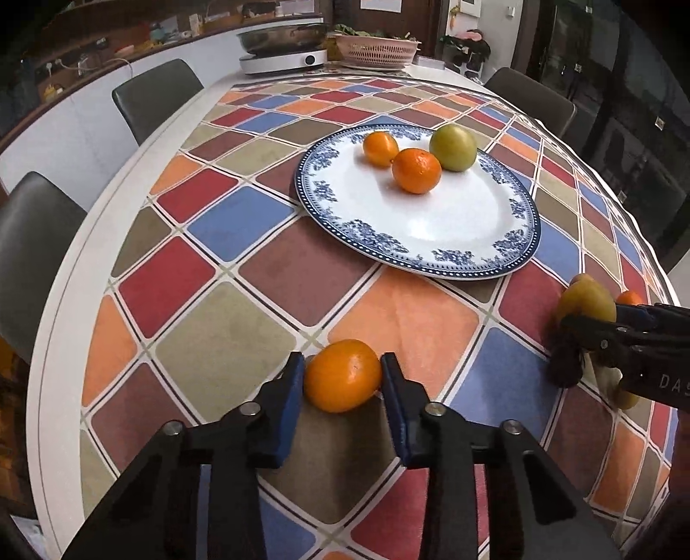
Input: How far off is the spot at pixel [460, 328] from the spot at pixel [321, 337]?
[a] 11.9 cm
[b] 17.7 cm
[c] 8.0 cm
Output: [c]
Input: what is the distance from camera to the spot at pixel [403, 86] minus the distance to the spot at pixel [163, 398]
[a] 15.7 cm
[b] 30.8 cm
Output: [b]
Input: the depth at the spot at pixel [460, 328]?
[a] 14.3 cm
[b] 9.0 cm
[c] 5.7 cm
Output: [a]
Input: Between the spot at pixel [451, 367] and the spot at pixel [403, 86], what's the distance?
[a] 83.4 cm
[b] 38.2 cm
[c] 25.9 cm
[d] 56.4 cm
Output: [d]
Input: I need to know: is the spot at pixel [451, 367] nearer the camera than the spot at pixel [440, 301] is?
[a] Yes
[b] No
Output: [a]
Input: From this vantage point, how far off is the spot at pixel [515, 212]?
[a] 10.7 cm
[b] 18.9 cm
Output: [b]
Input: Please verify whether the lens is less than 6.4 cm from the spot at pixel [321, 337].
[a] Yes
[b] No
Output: [b]
